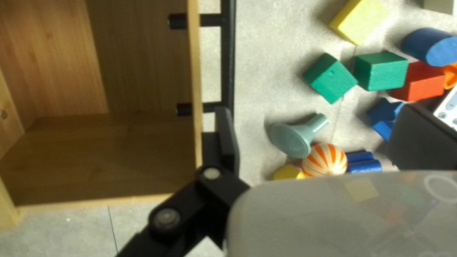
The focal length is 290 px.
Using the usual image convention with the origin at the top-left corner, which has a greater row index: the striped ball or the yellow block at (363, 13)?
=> the striped ball
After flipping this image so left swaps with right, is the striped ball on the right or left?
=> left
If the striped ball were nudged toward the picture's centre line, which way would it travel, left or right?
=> left
